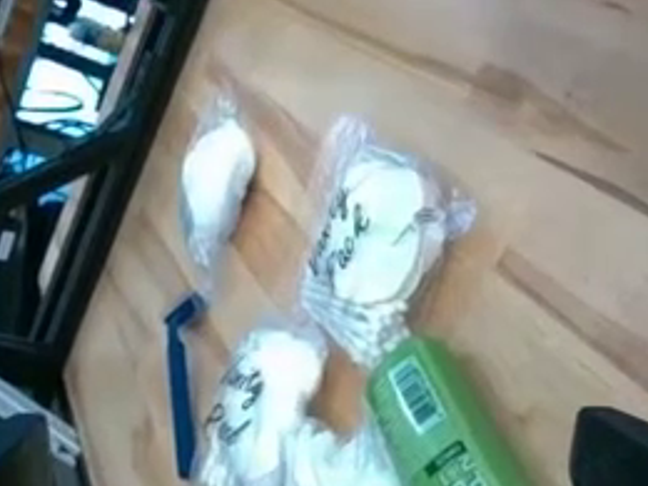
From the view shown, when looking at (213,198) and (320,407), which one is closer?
(320,407)

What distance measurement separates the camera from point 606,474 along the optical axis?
3.94 inches

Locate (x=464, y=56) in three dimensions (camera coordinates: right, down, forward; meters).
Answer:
(0.059, -0.078, 0.360)

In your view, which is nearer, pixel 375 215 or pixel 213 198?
pixel 375 215

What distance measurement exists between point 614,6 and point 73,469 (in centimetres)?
52.2

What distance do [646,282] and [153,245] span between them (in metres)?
0.420

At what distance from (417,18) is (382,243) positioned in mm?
124

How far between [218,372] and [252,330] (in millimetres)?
42

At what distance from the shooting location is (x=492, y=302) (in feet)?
1.009

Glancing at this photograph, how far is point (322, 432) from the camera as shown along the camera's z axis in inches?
13.44

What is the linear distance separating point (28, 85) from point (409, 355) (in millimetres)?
1504

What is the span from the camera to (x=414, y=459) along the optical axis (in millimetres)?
277

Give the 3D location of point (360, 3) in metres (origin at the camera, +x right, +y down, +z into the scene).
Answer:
(0.018, -0.125, 0.447)

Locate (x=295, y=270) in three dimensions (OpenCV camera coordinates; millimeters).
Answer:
(-16, 15, 429)

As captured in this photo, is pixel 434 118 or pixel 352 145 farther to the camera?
pixel 352 145

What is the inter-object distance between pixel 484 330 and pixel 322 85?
20.0cm

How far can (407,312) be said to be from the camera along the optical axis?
0.337 metres

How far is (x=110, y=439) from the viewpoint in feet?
1.923

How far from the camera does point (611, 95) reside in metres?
0.289

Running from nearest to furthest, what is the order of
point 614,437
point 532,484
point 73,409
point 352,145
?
point 614,437 < point 532,484 < point 352,145 < point 73,409

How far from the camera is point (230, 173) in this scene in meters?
0.483

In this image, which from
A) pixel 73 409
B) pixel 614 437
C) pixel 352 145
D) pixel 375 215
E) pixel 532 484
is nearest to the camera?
pixel 614 437

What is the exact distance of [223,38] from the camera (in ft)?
1.961
